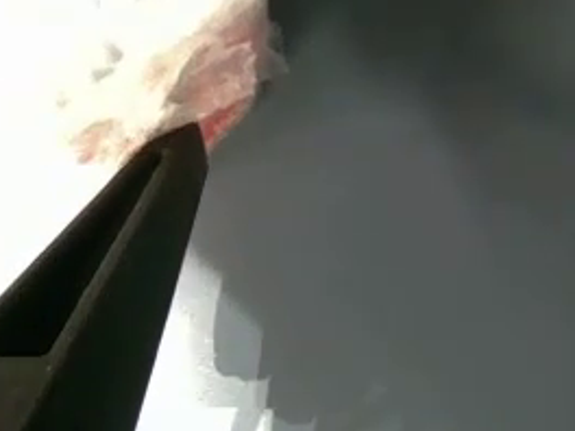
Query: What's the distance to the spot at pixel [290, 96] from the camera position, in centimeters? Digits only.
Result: 19.0
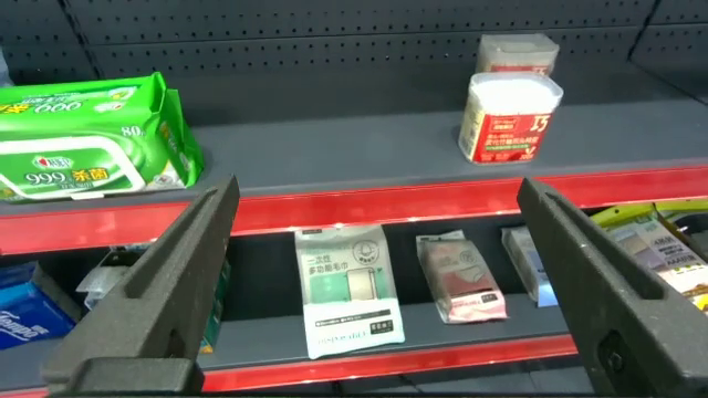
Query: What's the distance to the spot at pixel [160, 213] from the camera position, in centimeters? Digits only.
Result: 35.7
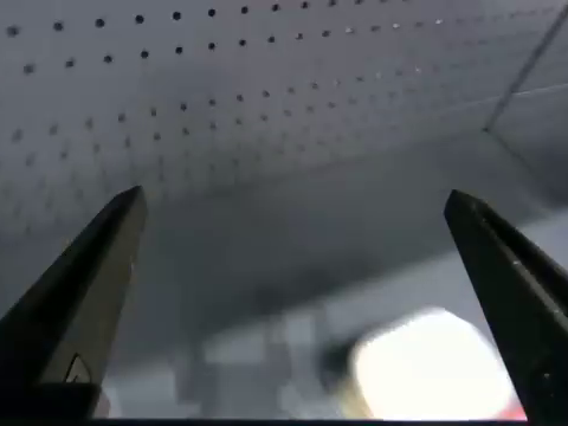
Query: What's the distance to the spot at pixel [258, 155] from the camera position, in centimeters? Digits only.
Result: 41.0
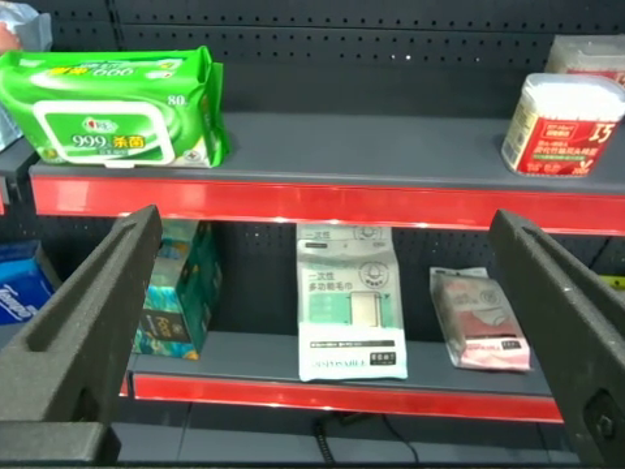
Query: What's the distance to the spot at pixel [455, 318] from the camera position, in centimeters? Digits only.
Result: 75.7
